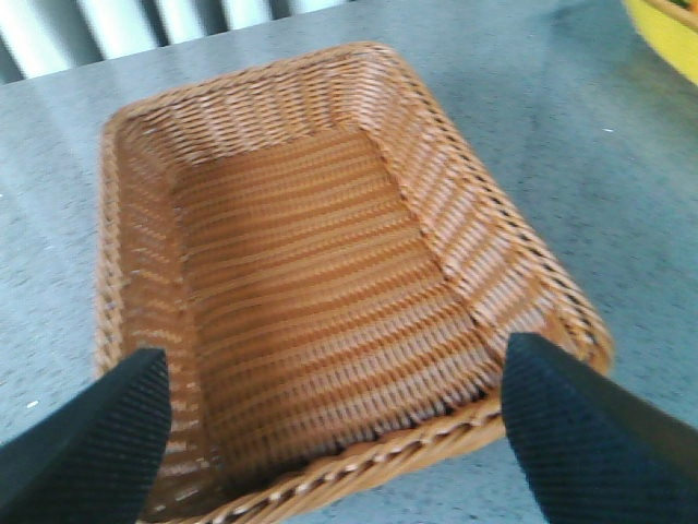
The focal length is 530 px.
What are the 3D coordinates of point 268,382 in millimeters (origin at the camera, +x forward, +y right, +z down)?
(314, -47, 85)

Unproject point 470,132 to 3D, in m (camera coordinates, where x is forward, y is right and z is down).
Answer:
(0.465, 0.105, -0.091)

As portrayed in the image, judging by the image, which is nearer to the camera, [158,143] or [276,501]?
[276,501]

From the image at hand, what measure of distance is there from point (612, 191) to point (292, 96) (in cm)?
26.3

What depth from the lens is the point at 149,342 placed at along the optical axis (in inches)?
11.90

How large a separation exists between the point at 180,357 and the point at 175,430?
5.0 centimetres

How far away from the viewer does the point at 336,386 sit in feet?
1.007

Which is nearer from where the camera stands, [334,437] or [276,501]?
[276,501]

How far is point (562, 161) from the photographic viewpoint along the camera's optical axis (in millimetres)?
430

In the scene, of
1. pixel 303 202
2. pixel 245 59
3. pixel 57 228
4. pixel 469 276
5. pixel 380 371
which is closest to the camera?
pixel 380 371

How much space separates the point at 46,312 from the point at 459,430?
30.5 centimetres

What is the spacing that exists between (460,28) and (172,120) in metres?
0.329

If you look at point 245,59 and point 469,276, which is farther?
point 245,59

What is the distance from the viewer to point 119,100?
0.558 meters

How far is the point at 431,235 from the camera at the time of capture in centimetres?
36.9

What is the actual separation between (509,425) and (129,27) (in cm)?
64.1

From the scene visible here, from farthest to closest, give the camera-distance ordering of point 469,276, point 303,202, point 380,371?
point 303,202 > point 469,276 > point 380,371

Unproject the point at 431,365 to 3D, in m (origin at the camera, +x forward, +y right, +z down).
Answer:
(0.309, 0.047, 0.073)

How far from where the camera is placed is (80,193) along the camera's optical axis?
18.37 inches

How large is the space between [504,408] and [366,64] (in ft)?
1.267

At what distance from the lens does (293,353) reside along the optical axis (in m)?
0.325

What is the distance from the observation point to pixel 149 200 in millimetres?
400

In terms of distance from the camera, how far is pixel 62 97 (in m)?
0.574
